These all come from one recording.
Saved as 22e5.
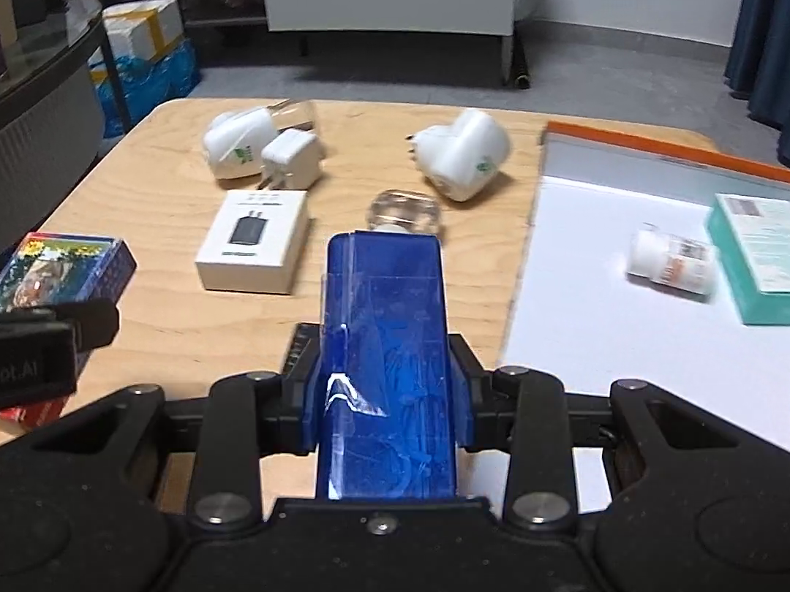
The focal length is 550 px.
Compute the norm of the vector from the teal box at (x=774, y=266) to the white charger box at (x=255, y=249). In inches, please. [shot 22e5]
12.3 inches

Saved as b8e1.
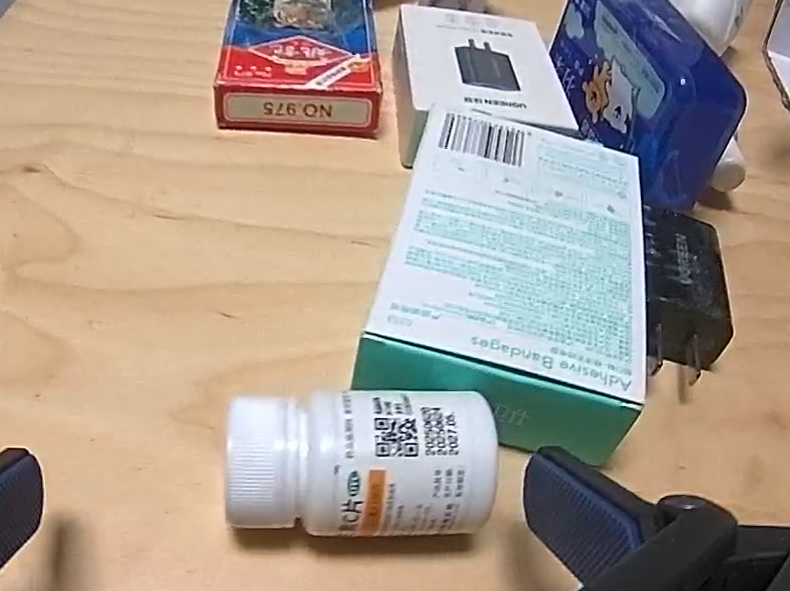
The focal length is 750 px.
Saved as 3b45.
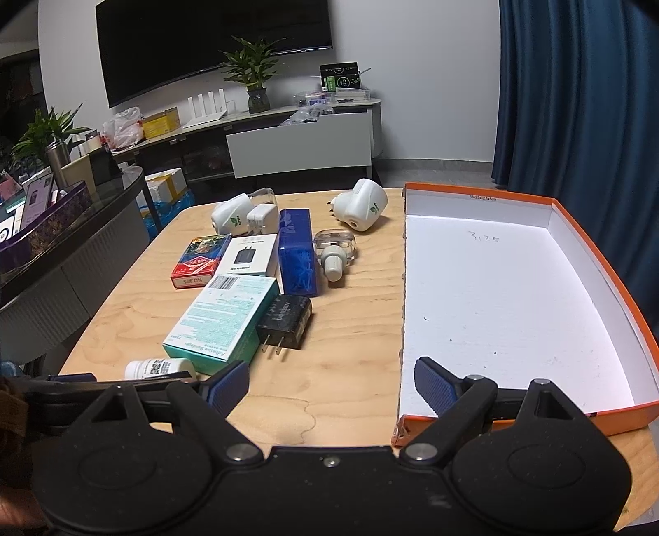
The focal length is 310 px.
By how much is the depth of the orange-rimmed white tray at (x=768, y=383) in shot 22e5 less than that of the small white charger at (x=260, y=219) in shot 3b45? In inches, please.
4.4 inches

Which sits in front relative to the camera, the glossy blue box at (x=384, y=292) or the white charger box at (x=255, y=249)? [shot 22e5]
The glossy blue box

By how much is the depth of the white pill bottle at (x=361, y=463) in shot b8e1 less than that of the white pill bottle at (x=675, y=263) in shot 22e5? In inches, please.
5.6 inches

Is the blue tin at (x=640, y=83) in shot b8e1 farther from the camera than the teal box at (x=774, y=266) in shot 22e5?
No

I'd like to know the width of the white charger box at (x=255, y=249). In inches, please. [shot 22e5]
2.4 inches

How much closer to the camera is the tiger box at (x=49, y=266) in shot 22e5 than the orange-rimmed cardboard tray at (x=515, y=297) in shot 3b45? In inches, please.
2.9 inches

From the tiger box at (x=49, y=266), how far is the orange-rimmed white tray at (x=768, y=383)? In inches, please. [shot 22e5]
14.0 inches

